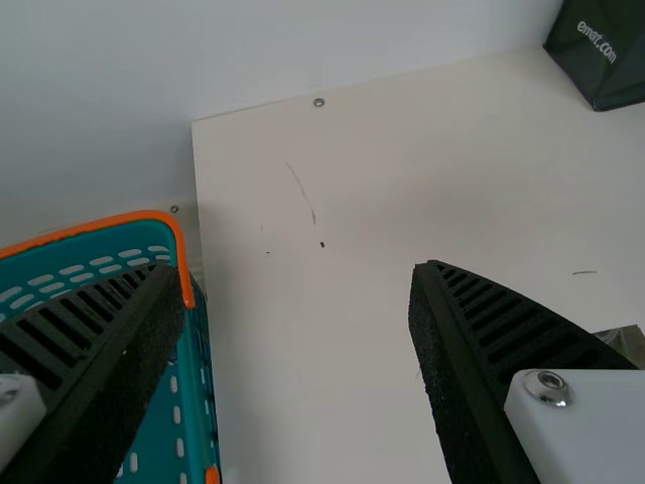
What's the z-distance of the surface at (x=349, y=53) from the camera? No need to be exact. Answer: 48 centimeters
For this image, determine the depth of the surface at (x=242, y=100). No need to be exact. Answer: 50 centimeters
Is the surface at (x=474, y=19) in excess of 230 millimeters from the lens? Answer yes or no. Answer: yes
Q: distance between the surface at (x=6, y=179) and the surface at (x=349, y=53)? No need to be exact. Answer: 48 centimeters
